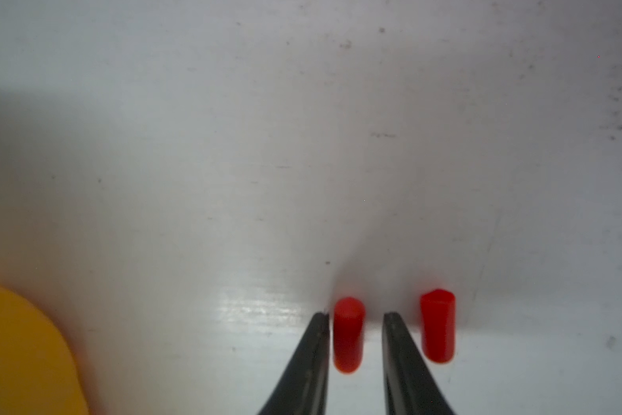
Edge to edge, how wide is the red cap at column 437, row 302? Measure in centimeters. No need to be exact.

1 centimeter

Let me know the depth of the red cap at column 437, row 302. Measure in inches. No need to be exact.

4 inches

